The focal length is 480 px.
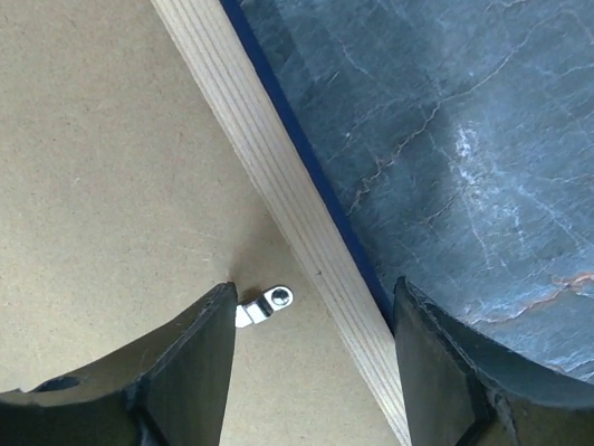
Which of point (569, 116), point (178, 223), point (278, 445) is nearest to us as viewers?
point (569, 116)

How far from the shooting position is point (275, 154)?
0.13 m

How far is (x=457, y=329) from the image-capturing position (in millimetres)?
101

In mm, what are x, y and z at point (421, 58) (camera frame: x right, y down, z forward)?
(34, -44, 130)

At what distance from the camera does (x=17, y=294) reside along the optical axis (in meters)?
0.17

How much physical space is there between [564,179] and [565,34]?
0.130 feet

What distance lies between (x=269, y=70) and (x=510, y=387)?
0.10m

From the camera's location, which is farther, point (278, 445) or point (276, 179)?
point (278, 445)

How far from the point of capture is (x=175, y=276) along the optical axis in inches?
6.22

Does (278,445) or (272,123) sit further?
(278,445)

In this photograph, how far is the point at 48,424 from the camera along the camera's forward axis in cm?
4.7

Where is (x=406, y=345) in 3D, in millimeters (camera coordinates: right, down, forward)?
(28, 32, 122)

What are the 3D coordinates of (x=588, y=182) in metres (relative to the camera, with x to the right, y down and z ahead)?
(0.085, -0.012, 0.136)

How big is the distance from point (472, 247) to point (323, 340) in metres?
0.06

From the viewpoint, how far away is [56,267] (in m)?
0.16

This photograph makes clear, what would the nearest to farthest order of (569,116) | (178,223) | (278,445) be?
(569,116)
(178,223)
(278,445)

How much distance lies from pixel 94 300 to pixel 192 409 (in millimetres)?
86

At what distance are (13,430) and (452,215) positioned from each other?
12.7 cm

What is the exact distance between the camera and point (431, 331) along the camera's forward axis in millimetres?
99

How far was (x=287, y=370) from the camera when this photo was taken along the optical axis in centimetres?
16.8

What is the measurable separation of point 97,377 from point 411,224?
101 millimetres

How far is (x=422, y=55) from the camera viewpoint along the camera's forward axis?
0.13 metres
